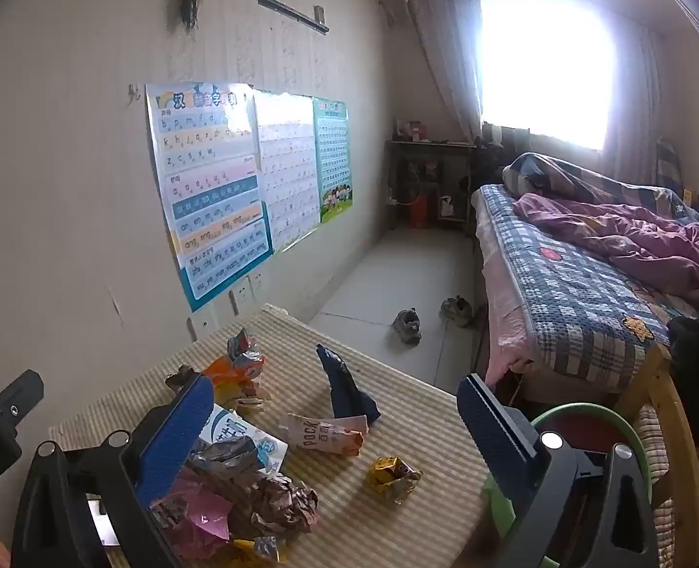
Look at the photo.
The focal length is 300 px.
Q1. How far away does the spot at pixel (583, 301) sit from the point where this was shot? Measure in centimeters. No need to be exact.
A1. 50 cm

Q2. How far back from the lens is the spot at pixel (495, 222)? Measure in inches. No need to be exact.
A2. 43 in

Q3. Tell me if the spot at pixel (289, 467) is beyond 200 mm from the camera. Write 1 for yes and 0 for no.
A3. 1

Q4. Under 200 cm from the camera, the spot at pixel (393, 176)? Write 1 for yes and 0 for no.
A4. 0

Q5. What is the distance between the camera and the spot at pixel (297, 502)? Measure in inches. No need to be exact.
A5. 9 in

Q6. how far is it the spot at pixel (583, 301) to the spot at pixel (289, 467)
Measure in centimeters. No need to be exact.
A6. 63 cm

